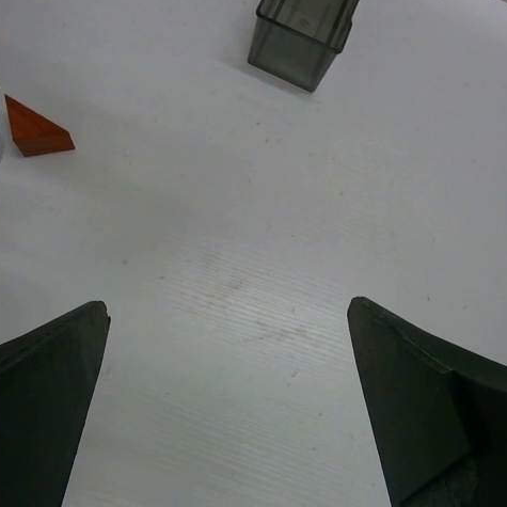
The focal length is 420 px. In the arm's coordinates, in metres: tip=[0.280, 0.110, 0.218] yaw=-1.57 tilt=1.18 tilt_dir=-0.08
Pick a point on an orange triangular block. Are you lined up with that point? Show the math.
Orange triangular block: pixel (37, 136)
Going straight down, the gripper lands at: (192, 351)
Offset right in the picture ≈ -0.126 m
Offset up in the picture ≈ 0.159 m
Picture right, in the arm's axes = (cos(yaw), sin(yaw)) = (cos(-1.57), sin(-1.57)) = (0.001, -1.000)
Picture up, in the arm's axes = (-sin(yaw), cos(yaw)) = (1.000, 0.001)
Move = offset right × picture right + offset up × picture up = -0.126 × (0.001, -1.000) + 0.159 × (1.000, 0.001) = (0.159, 0.126) m
Goal = tip + move = (0.280, 0.110) + (0.159, 0.126) = (0.439, 0.236) m
Length of the move = √(0.159² + 0.126²) = 0.203 m
Lined up (within 0.02 m)? 0.203 ≥ 0.02, so no
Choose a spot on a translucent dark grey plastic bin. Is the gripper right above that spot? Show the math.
Translucent dark grey plastic bin: pixel (302, 29)
Going straight down, the gripper lands at: (192, 351)
Offset right in the picture ≈ 0.080 m
Offset up in the picture ≈ 0.258 m
Picture right, in the arm's axes = (cos(yaw), sin(yaw)) = (cos(-1.57), sin(-1.57)) = (0.001, -1.000)
Picture up, in the arm's axes = (-sin(yaw), cos(yaw)) = (1.000, 0.001)
Move = offset right × picture right + offset up × picture up = 0.080 × (0.001, -1.000) + 0.258 × (1.000, 0.001) = (0.258, -0.080) m
Goal = tip + move = (0.280, 0.110) + (0.258, -0.080) = (0.538, 0.030) m
Length of the move = √(0.258² + (-0.080)²) = 0.270 m
Lined up (within 0.02 m)? 0.270 ≥ 0.02, so no
